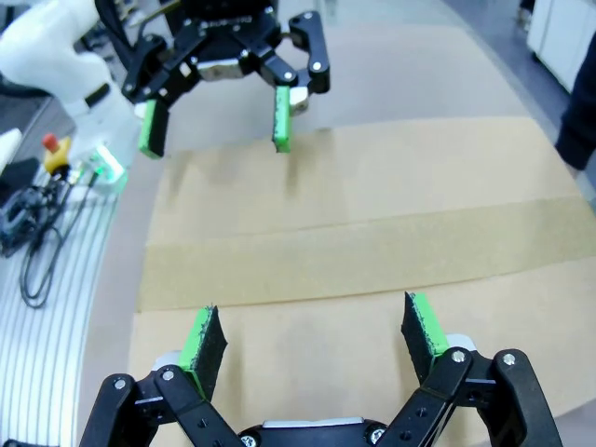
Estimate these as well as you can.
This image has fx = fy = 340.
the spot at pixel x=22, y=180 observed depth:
0.901 m.
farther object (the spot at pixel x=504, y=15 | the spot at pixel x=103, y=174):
The spot at pixel x=504, y=15.
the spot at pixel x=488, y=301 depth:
0.173 m.
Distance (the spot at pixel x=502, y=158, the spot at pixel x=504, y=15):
3.424 m.
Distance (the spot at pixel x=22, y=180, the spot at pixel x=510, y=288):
1.335 m.
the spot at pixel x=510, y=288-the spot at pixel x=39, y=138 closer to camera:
The spot at pixel x=510, y=288.
